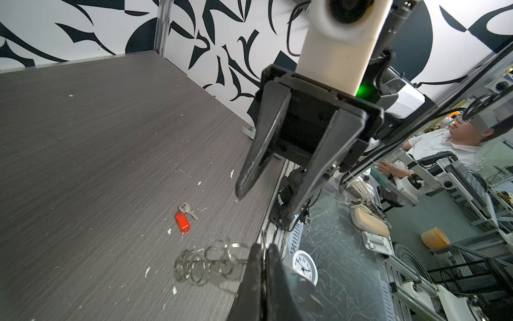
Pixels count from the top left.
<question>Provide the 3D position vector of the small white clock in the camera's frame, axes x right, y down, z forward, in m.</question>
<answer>0.089, 0.256, 0.454</answer>
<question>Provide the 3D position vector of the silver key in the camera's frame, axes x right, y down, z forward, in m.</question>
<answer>-0.192, 0.124, 0.436</answer>
